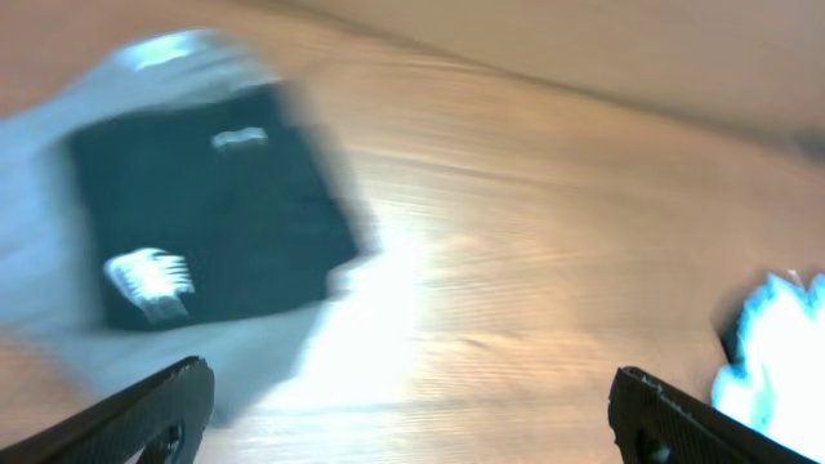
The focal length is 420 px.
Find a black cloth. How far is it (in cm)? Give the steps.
Pixel: (233, 206)
Opposite edges: (194, 108), (238, 317)
Apparent size = √((238 - 194)² + (317 - 108)²) = 214 px
True size ≈ 15.6 cm
Distance from the camera = focal length · true size / apparent size = 420 · 15.6 / 214 = 30.6 cm
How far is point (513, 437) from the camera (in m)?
0.50
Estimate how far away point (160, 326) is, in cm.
28.3
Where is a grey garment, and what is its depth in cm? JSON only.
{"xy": [250, 348], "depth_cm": 34.0}
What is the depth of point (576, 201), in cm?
61.3
